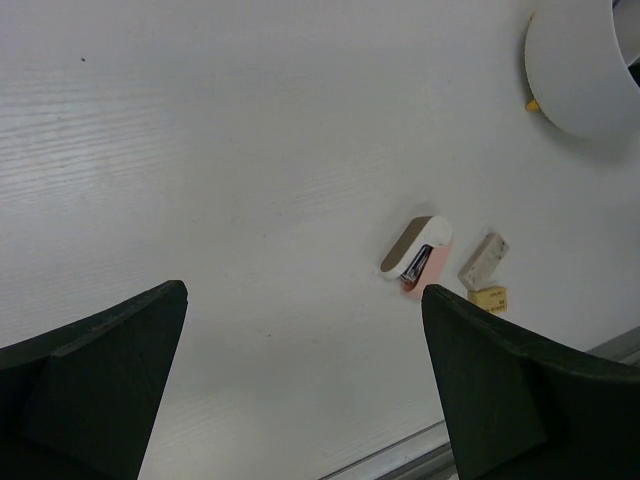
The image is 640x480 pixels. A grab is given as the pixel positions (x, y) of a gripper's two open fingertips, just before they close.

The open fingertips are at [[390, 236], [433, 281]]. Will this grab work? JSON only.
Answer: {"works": true}

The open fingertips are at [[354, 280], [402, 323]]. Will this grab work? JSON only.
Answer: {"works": false, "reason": "misses"}

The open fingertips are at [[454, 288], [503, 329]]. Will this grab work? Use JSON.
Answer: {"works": false, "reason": "slips"}

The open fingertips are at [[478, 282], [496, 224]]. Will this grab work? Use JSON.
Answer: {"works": false, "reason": "finger_hits_object"}

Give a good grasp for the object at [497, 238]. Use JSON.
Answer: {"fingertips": [[488, 320], [495, 221]]}

